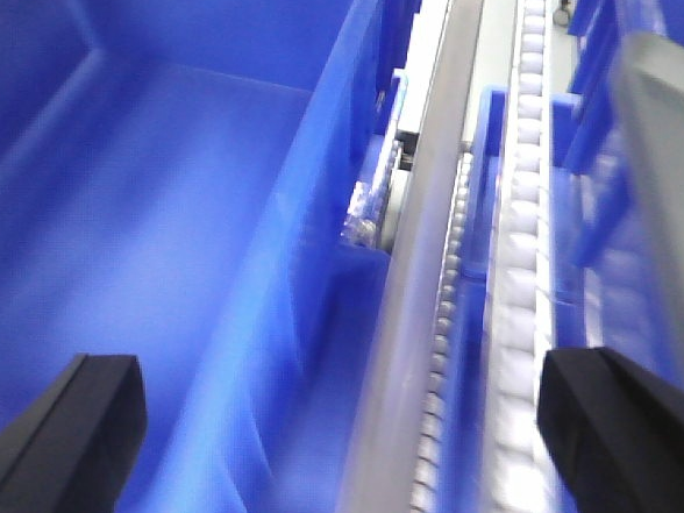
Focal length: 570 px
Report the depth value at the spot at pixel (x=197, y=65). A rough figure will do. Reply in plain English.

The spot at pixel (x=197, y=65) lies at roughly 0.54 m from the camera.

What's the camera's distance to the spot at pixel (x=590, y=262)? A rough figure will do. Reply in plain English.

The distance from the camera to the spot at pixel (x=590, y=262) is 0.46 m.

Estimate how far from the lens the spot at pixel (x=290, y=133) is. A rough figure will do. Reply in plain English.

The camera is separated from the spot at pixel (x=290, y=133) by 0.50 m.

Camera-to-spot at pixel (x=293, y=75) range? A rough figure will do. Reply in plain English.

Measured from the camera, the spot at pixel (x=293, y=75) is 0.52 m away.

From this vantage point, how far off is the spot at pixel (x=62, y=156)? A rough figure will do. Reply in plain English.

The spot at pixel (x=62, y=156) sits 0.49 m from the camera.

From the camera, how far is the spot at pixel (x=255, y=214)? A rough figure will do. Reply in plain English.

Along the camera's viewing axis, the spot at pixel (x=255, y=214) is 0.46 m out.

How far into the scene is the spot at pixel (x=507, y=155), counting from the camera? A rough figure will do. Reply in plain English.

The distance from the camera to the spot at pixel (x=507, y=155) comes out to 0.52 m.

Kindly provide the distance between the spot at pixel (x=62, y=156) and the spot at pixel (x=293, y=75). A rough figure will do. Reply in plain English.

The real-world distance between the spot at pixel (x=62, y=156) and the spot at pixel (x=293, y=75) is approximately 0.21 m.

